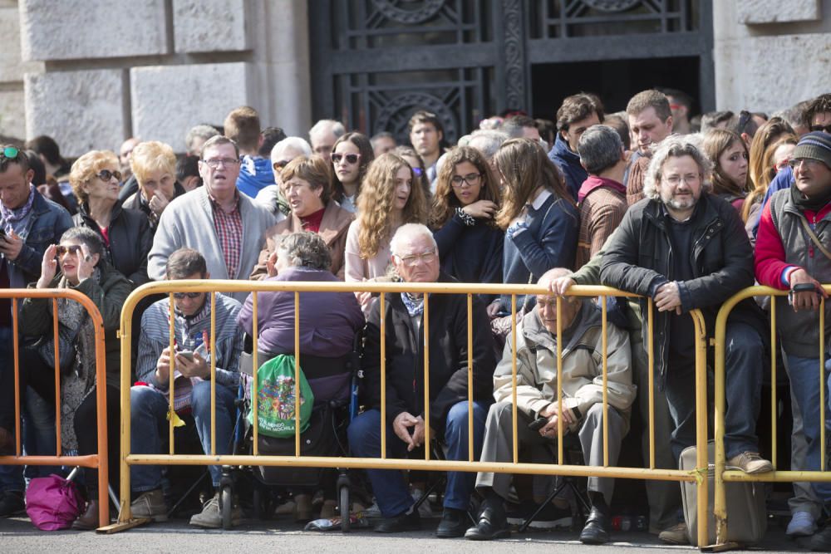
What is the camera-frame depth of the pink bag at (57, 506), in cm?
1264.8
